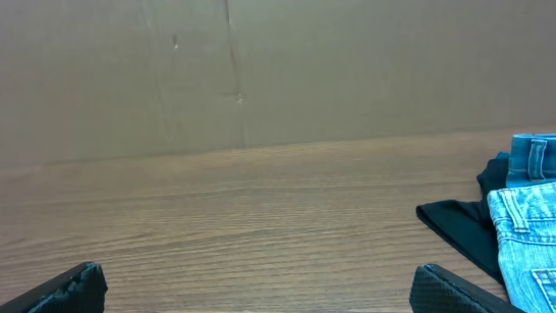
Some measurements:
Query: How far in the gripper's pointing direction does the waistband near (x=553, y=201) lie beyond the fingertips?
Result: 0.198 m
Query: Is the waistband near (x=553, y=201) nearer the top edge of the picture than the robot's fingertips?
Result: Yes
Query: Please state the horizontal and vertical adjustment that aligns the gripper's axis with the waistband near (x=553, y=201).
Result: Right by 0.280 m, down by 0.094 m
